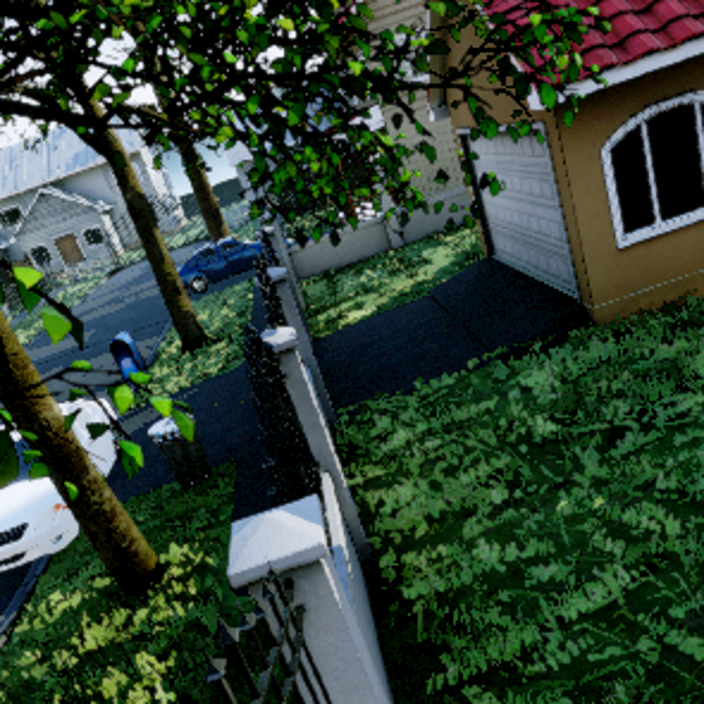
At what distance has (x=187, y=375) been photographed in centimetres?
1742

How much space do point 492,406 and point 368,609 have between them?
406 cm

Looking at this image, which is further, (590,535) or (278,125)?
(590,535)

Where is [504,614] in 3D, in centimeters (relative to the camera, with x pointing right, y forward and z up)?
(121, 578, -209)

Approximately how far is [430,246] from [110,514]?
596 inches

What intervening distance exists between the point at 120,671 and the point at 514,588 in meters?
3.80

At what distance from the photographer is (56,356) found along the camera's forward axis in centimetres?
2637

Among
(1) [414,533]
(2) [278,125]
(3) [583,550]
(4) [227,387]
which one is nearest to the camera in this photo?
(2) [278,125]

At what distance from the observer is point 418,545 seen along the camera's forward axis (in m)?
7.60

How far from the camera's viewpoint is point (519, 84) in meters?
4.60

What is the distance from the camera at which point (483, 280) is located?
49.3 feet

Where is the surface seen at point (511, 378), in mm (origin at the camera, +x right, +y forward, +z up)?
(2237, 10654, -423)

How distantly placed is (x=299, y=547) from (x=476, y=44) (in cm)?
1140

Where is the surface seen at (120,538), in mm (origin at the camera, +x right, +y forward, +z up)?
(-2482, 8038, -2032)

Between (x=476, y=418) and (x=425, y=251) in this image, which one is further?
(x=425, y=251)

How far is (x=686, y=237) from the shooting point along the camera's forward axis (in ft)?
35.9

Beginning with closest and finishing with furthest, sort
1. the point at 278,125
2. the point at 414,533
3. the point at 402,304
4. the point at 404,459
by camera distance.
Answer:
the point at 278,125 < the point at 414,533 < the point at 404,459 < the point at 402,304

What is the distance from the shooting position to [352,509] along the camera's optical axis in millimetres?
7208

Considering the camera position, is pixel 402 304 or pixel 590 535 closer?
pixel 590 535

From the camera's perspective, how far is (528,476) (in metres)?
7.60

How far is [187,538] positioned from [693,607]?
6166mm

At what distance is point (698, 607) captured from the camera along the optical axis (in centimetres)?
516

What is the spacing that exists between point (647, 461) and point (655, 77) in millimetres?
5403
